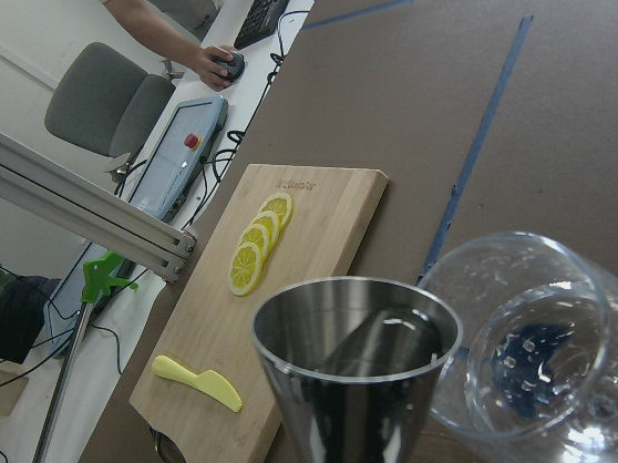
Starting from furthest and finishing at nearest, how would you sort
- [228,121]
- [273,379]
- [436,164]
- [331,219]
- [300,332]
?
1. [228,121]
2. [331,219]
3. [436,164]
4. [300,332]
5. [273,379]

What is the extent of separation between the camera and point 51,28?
229.8 cm

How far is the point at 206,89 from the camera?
4.057ft

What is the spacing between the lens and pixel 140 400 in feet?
1.953

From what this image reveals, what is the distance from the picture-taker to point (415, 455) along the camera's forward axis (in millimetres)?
359

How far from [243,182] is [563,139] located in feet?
1.279

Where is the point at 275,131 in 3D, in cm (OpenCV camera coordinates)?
(-4.6, -13.7, 70.3)

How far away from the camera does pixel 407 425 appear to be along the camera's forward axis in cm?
13.5

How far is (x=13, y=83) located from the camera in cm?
222.6

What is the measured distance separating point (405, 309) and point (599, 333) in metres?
0.058

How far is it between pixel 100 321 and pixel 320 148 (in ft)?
2.204

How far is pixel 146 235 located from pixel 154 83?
5.272 ft

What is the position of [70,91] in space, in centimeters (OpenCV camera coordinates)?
(-89.0, -52.3, 191.9)

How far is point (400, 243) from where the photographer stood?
457mm

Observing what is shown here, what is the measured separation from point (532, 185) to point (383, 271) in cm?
14.0

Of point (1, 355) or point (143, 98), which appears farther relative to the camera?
point (143, 98)

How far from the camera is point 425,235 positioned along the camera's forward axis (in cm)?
44.1

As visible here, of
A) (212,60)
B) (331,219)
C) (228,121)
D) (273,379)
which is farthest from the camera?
(212,60)

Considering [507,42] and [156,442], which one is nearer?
[507,42]

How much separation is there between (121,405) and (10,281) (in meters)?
0.989

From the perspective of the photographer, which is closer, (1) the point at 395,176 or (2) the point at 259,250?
(1) the point at 395,176

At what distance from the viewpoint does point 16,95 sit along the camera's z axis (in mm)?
2238

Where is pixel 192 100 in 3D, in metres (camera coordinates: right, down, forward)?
(-0.267, -0.300, 1.176)
